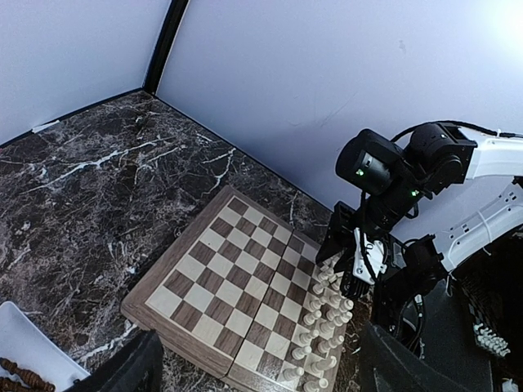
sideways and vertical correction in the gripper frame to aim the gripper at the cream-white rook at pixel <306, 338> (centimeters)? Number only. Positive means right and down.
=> (+6.6, +22.6)
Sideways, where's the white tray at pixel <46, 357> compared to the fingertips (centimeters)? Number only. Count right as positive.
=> -22.3
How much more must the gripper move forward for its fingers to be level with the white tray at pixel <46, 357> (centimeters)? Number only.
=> 5.4
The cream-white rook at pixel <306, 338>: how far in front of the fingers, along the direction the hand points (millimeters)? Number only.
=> 173
